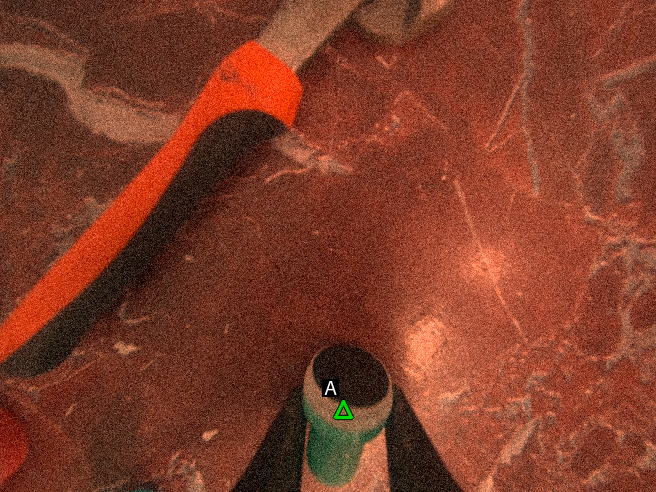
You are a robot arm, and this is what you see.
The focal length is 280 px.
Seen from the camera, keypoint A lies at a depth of 2.9 inches.
